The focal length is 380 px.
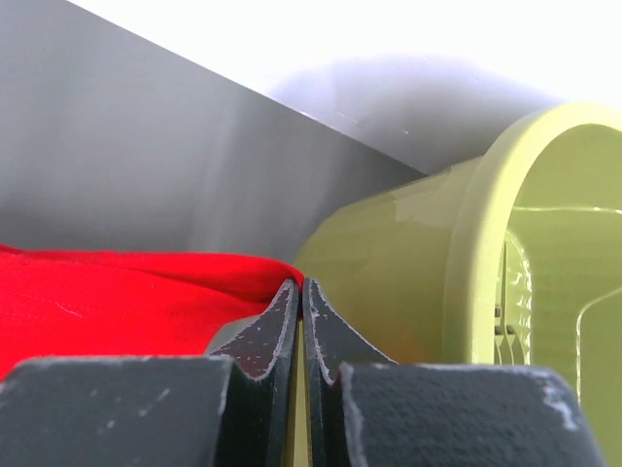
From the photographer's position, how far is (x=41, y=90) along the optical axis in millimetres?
198

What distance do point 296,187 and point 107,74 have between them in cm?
13.2

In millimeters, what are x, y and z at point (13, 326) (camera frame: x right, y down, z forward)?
(-135, 41, 171)

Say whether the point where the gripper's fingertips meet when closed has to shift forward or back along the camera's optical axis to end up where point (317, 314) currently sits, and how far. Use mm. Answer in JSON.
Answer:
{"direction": "back", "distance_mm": 45}

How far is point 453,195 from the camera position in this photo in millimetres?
156

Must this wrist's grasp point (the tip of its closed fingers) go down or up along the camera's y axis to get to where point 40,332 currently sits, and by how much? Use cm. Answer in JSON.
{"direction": "down", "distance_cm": 2.4}

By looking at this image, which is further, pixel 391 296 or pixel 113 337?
pixel 113 337

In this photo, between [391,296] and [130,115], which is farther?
[130,115]

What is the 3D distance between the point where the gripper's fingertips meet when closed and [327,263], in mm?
72

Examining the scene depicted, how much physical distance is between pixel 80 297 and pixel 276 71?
0.548ft

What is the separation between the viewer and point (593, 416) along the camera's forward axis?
295mm

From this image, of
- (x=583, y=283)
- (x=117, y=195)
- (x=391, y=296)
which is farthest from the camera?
(x=583, y=283)

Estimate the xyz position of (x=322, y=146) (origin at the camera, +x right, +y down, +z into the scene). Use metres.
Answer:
(0.008, -0.066, 0.281)

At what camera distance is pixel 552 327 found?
319 mm

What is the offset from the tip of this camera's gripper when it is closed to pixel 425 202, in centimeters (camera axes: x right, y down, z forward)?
(5.5, -3.5, 2.2)

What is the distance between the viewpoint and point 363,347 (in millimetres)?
83

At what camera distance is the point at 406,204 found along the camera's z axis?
183mm

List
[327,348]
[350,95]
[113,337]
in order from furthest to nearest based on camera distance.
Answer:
1. [350,95]
2. [113,337]
3. [327,348]

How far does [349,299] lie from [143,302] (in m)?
0.10

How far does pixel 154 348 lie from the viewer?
0.618ft

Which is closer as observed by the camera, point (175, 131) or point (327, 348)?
point (327, 348)

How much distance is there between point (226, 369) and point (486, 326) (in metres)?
0.10

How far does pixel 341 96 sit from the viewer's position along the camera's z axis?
9.83 inches

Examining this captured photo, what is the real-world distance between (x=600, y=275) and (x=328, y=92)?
24.0cm

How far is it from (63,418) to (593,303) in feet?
1.17

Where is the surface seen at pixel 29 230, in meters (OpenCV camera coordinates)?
(-0.144, -0.003, 0.192)

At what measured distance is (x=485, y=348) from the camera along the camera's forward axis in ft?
0.36
